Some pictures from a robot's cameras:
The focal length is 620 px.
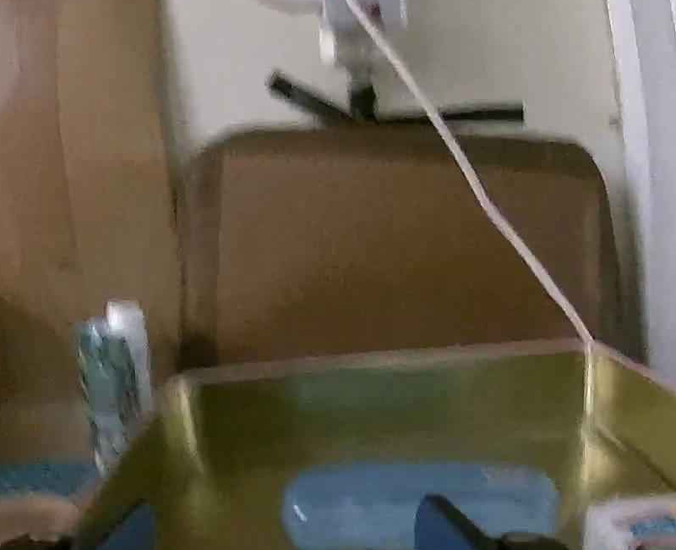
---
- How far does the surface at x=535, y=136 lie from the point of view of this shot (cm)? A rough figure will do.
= 50
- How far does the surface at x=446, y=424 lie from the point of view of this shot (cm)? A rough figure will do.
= 43
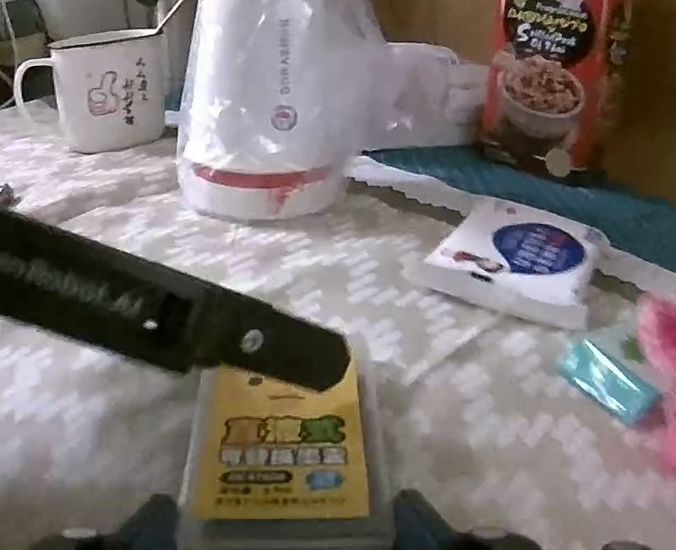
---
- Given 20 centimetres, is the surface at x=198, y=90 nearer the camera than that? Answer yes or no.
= No
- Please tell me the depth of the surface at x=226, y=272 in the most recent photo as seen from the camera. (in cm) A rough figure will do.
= 27
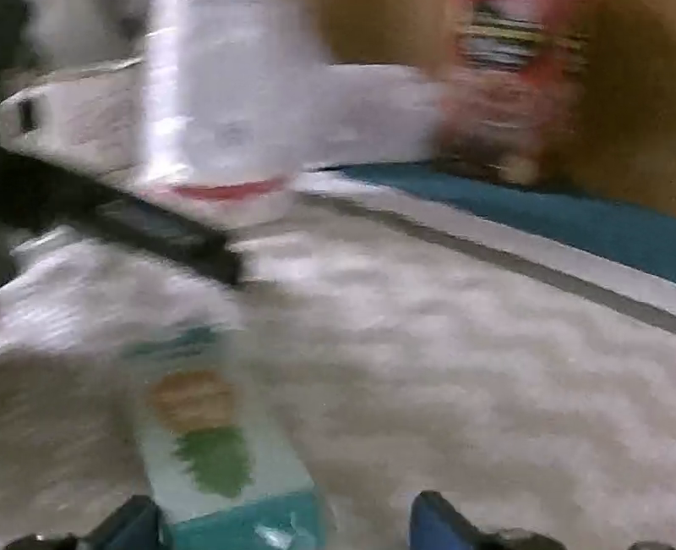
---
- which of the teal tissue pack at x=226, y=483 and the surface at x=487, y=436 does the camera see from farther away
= surface at x=487, y=436
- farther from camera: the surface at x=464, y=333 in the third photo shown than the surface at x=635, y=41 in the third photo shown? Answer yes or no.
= No
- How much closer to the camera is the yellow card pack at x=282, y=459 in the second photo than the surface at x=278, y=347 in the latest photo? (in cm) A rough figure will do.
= 8
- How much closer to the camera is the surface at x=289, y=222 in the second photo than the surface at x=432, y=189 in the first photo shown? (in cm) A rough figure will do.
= 17
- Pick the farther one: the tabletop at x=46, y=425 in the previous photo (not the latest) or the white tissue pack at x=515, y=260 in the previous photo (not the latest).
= white tissue pack
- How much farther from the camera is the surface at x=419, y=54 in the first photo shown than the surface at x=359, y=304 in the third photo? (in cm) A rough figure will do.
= 24
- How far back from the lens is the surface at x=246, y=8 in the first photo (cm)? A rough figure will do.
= 50
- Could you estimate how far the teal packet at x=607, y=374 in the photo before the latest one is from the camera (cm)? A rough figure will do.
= 20
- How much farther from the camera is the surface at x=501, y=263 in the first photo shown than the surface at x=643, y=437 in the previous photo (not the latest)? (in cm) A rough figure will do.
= 30
